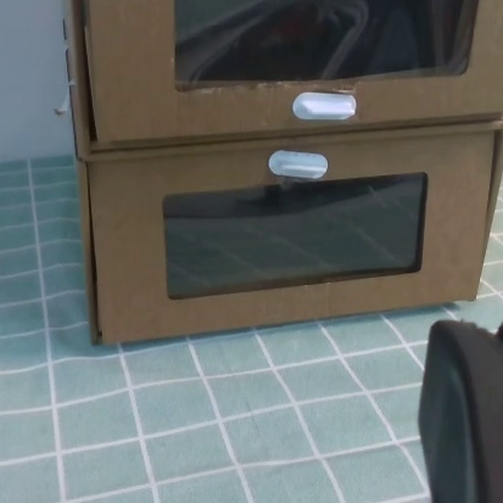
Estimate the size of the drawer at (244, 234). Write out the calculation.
Physical span ≈ 26.6 cm
Edge pixels: (93, 251), (492, 207)
Span in the image = √((492 − 93)² + (251 − 207)²) = 401 px
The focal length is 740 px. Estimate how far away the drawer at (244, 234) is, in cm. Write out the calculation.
Depth = focal length × physical span / span in the image = 740 × 26.6 / 401 = 49.1 cm
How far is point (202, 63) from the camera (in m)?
0.408
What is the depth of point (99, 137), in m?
0.414
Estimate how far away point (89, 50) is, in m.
0.395
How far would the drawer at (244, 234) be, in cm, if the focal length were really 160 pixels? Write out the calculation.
Depth = focal length × physical span / span in the image = 160 × 26.6 / 401 = 10.6 cm
